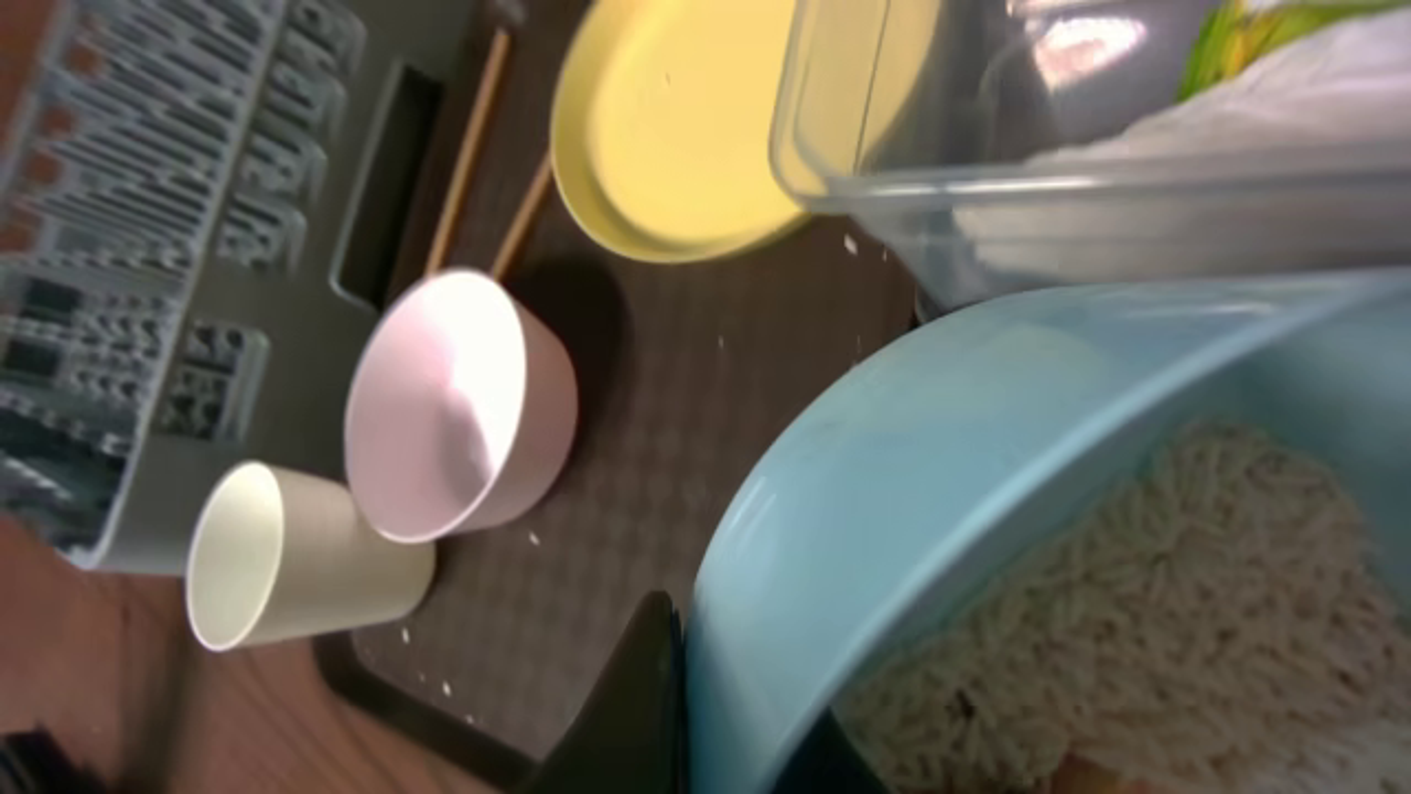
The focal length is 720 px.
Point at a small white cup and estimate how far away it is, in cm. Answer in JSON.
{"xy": [296, 574], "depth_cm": 28.4}
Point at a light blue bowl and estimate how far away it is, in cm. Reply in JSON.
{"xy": [949, 455], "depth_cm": 6.9}
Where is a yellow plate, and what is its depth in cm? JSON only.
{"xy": [669, 80], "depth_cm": 33.8}
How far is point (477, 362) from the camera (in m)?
0.361
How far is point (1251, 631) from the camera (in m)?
0.115
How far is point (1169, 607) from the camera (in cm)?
11.7
